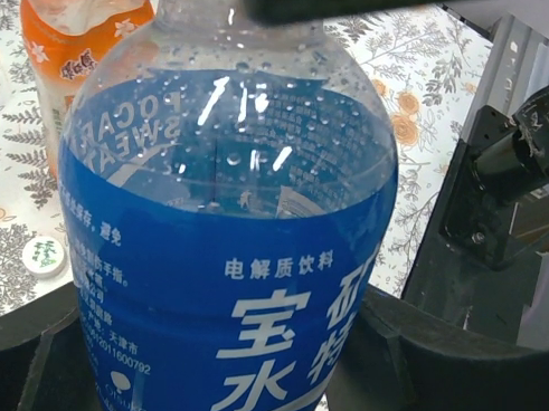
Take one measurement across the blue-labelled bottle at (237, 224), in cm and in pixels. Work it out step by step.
True size: about 5.4 cm
Endpoints: (60, 162), (371, 271)
Apparent size = sqrt((371 - 60)^2 + (271 - 162)^2) = 330 px
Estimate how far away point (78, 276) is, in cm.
7.1
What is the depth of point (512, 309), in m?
0.42
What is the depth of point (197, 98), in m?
0.06
